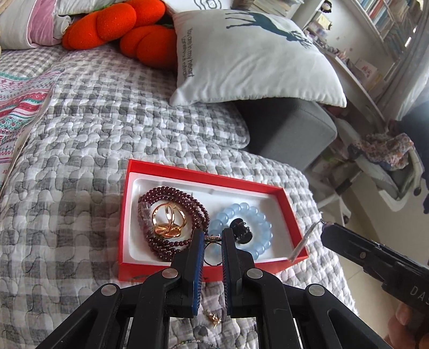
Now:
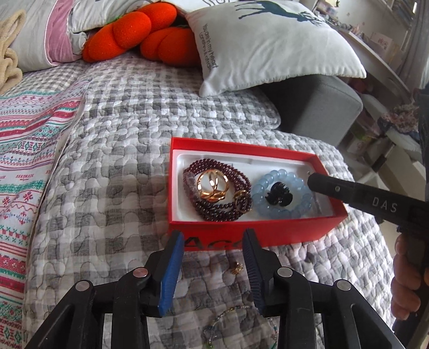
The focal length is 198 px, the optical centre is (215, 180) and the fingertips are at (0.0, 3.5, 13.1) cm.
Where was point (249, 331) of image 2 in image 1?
out of view
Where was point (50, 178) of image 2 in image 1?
[6, 181]
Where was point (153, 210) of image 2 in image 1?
[105, 233]
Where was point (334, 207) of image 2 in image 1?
[294, 245]
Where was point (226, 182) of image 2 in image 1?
[184, 218]
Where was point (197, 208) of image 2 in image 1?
[150, 244]
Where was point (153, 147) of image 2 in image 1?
[112, 160]
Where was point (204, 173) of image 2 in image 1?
[161, 205]
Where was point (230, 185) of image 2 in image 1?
[187, 220]
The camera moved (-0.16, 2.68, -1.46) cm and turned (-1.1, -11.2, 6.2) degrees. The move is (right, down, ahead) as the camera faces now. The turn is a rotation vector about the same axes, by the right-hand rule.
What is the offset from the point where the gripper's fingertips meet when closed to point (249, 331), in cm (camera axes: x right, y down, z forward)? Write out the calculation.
In image 1: out of view, so can't triangulate
Estimated depth ≈ 13.5 cm
Right of the camera ≈ 3.1 cm
Down from the camera ≈ 13.2 cm
From the fingertips = (right, down, depth) - fingertips = (3.1, 13.2, 13.5) - (0.0, 3.5, 13.1) = (3.1, 9.7, 0.4) cm
Between the fingers? no
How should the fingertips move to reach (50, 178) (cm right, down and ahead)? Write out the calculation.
In image 1: (6, 181)
Lens distortion: too large to triangulate
Estimated depth ≈ 19.8 cm
Right of the camera ≈ -22.1 cm
Down from the camera ≈ -0.3 cm
From the fingertips = (right, down, depth) - fingertips = (-22.1, -0.3, 19.8) - (0.0, 3.5, 13.1) = (-22.1, -3.8, 6.7) cm
Between the fingers? no
